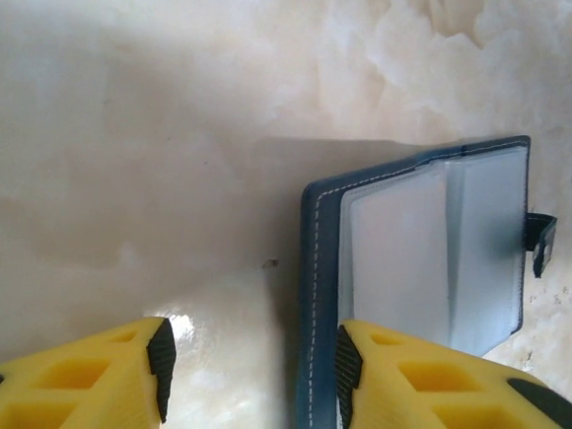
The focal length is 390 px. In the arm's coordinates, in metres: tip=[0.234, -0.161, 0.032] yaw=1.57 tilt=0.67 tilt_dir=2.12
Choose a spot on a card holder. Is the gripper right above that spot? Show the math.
Card holder: pixel (416, 242)
Going straight down, the gripper lands at: (212, 307)
Offset right in the picture ≈ 0.078 m
Offset up in the picture ≈ 0.011 m
Picture right, in the arm's axes = (cos(yaw), sin(yaw)) = (cos(1.57), sin(1.57)) = (0.001, 1.000)
Picture up, in the arm's axes = (-sin(yaw), cos(yaw)) = (-1.000, 0.001)
Move = offset right × picture right + offset up × picture up = 0.078 × (0.001, 1.000) + 0.011 × (-1.000, 0.001) = (-0.011, 0.078) m
Goal = tip + move = (0.234, -0.161) + (-0.011, 0.078) = (0.223, -0.083) m
Length of the move = √((-0.011)² + 0.078²) = 0.079 m
Lined up (within 0.02 m)? 0.079 ≥ 0.02, so no
